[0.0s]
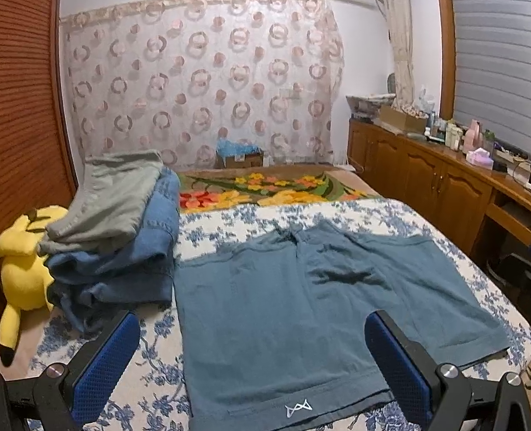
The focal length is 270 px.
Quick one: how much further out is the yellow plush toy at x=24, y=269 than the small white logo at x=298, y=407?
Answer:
0.24 m.
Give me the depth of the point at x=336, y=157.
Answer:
2.36 m.
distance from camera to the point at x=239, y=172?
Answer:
1.49 m.
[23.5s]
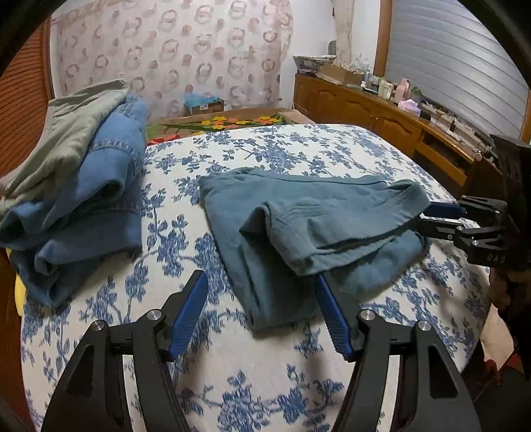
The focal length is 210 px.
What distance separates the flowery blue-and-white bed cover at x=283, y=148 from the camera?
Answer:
0.32 m.
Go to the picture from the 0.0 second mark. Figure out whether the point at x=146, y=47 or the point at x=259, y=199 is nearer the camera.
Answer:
The point at x=259, y=199.
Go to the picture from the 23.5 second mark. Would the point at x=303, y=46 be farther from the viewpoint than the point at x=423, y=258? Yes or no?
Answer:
Yes.
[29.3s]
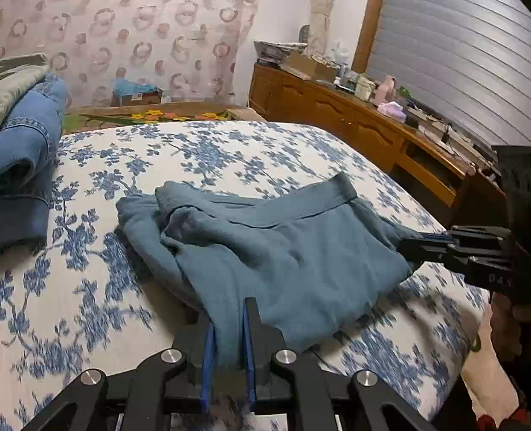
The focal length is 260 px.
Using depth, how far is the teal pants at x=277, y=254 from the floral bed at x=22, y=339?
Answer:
0.17 m.
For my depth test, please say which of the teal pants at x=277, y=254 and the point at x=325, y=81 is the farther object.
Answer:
The point at x=325, y=81.
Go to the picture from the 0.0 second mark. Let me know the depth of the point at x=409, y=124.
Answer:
1.67 m.
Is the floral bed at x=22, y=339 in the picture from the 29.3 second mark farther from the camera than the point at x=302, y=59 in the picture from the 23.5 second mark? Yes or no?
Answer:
No.
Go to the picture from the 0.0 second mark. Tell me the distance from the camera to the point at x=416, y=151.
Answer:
1.54 m.
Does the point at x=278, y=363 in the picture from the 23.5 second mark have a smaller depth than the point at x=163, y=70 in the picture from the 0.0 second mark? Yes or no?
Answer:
Yes.
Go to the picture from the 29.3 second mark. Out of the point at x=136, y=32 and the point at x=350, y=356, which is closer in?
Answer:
The point at x=350, y=356.
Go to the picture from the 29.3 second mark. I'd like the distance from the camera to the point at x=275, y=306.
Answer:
0.13 m.
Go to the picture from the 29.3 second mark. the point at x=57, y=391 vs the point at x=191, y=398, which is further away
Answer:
The point at x=57, y=391.
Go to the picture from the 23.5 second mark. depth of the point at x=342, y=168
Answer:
0.29 m.
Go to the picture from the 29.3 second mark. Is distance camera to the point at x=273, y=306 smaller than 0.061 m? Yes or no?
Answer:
No.
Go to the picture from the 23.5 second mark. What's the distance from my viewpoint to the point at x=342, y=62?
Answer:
1.54 m.
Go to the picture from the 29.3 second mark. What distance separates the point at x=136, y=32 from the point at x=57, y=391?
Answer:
2.07 m.
